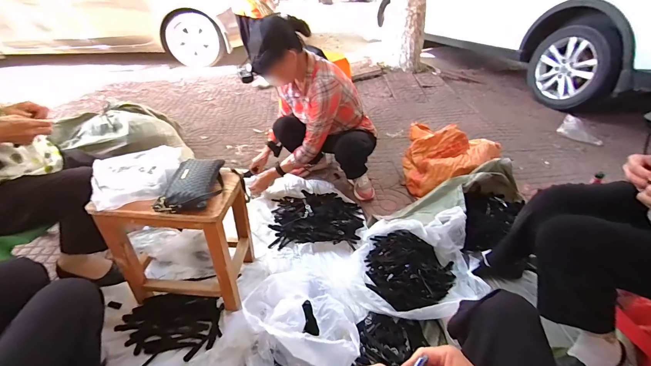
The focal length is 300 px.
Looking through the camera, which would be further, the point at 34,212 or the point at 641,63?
the point at 641,63

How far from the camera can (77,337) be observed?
507mm

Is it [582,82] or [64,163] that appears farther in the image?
[582,82]

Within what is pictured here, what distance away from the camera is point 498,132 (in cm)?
171.8

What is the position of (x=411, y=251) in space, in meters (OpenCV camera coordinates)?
(0.278, 0.220, 0.973)

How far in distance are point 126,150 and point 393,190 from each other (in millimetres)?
1144

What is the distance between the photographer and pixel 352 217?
1.235 metres

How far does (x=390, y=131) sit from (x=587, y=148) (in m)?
1.051

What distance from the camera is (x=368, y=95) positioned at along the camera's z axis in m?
2.349

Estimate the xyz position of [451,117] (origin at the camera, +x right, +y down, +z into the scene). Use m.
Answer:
(0.818, -0.427, 1.965)

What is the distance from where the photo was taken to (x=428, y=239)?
3.462 feet

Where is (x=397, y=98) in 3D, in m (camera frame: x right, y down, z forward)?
(0.542, -0.638, 2.279)

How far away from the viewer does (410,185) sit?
1412 millimetres

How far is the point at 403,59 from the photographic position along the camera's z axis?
7.971 feet

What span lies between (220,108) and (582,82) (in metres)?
2.357

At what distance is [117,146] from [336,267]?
949 millimetres

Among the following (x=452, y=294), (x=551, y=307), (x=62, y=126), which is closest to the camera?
(x=551, y=307)

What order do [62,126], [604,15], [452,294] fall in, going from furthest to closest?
[604,15], [62,126], [452,294]

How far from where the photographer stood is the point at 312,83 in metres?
1.134

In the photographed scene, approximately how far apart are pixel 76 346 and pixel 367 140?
1.077m

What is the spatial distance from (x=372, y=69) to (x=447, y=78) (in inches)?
23.71

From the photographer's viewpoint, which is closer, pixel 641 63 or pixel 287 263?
pixel 287 263

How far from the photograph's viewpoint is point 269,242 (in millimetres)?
1145
